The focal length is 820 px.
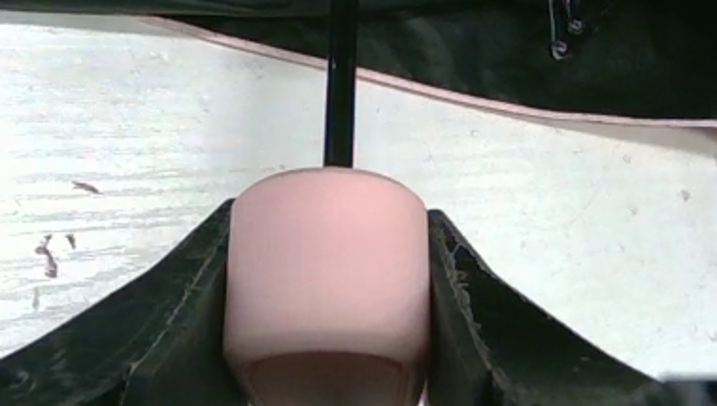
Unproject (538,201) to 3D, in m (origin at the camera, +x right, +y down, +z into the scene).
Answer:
(0.047, -0.001, 0.215)

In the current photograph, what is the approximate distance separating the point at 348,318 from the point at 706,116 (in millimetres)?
166

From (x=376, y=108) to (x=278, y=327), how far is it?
0.102 meters

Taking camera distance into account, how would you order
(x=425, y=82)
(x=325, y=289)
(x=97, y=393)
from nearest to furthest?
(x=97, y=393)
(x=325, y=289)
(x=425, y=82)

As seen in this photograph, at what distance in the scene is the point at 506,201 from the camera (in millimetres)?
211

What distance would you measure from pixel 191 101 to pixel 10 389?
12.2cm

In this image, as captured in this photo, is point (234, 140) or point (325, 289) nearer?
point (325, 289)

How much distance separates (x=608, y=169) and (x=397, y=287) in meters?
0.131

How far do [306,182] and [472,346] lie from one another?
1.64 inches

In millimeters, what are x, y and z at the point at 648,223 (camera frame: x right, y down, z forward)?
(80, 5, 226)

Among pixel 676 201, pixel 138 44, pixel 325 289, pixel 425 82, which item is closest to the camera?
pixel 325 289

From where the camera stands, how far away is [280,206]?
116 millimetres

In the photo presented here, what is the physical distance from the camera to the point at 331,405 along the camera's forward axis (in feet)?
0.405

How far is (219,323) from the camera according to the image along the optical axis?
11.3 centimetres

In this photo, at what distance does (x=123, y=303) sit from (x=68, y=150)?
0.285 feet

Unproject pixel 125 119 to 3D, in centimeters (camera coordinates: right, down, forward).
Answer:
(-5.2, -1.9, 18.1)

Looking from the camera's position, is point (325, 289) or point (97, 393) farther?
point (325, 289)

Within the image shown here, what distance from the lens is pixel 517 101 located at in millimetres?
217

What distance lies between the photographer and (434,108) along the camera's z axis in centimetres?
20.9

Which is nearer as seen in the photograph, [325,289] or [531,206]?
[325,289]

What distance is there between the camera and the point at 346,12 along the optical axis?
0.497ft

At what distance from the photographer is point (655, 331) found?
21.9cm

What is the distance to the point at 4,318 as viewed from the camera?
165mm
